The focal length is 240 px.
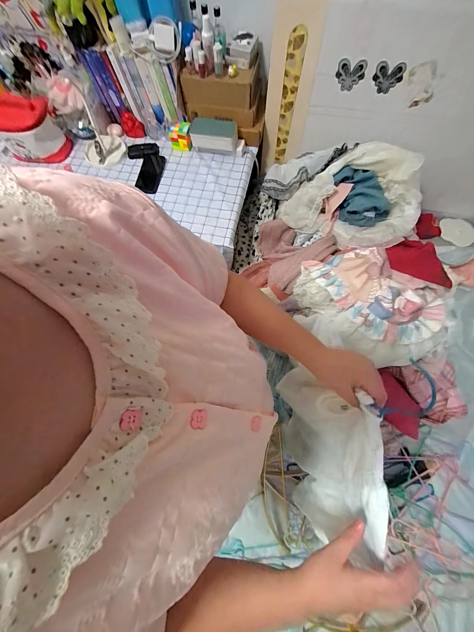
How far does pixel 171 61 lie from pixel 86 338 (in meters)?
0.936

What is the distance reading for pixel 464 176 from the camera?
898mm

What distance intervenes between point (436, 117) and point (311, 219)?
1.532ft

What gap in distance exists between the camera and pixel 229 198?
0.808 meters

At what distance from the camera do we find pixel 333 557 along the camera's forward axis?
0.295 metres

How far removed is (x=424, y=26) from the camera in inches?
28.98

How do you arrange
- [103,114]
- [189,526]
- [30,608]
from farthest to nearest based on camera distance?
[103,114]
[189,526]
[30,608]

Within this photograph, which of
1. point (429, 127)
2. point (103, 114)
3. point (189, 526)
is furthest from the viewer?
point (103, 114)

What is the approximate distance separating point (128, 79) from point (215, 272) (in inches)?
33.40

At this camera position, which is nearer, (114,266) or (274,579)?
(114,266)

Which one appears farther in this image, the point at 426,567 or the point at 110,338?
the point at 426,567

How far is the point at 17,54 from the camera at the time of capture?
32.72 inches

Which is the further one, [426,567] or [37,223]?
[426,567]

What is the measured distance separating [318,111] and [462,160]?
0.533 meters

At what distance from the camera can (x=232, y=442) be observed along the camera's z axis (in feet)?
0.784

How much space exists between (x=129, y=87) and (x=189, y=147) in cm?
23.6

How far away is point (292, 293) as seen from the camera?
0.761 meters

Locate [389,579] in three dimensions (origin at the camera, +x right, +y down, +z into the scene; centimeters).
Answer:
(17.5, 30.4, 27.4)

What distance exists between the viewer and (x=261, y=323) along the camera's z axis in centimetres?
37.3

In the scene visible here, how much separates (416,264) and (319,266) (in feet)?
1.090

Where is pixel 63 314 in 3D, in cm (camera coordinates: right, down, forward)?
(-11.4, 0.0, 16.0)

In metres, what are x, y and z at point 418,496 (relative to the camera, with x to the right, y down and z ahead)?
(0.547, 0.548, 0.725)

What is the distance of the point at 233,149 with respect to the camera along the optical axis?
84.2 centimetres
